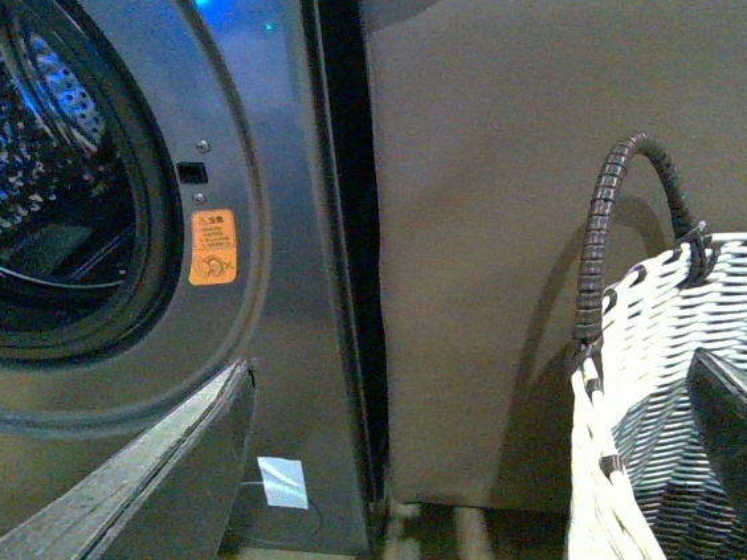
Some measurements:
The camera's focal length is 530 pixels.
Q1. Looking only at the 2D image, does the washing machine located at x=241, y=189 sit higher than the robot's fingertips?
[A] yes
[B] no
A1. [A]

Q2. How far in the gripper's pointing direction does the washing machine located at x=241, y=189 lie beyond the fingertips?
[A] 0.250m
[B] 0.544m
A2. [A]

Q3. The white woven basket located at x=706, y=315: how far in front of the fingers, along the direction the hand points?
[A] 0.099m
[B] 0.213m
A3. [B]

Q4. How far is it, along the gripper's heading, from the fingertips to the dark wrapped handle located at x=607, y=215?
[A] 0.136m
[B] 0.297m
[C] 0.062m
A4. [A]

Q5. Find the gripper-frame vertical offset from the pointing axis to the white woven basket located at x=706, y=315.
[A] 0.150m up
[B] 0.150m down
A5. [B]

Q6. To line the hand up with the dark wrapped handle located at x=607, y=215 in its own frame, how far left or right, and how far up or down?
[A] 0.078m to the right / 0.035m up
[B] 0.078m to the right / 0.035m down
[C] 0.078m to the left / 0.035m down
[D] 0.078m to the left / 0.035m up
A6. [B]

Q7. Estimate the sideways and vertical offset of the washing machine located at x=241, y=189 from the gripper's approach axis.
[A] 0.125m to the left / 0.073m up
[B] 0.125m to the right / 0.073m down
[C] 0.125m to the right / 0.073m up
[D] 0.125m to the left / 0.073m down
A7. [D]

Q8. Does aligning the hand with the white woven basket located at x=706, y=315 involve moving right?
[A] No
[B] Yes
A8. [B]

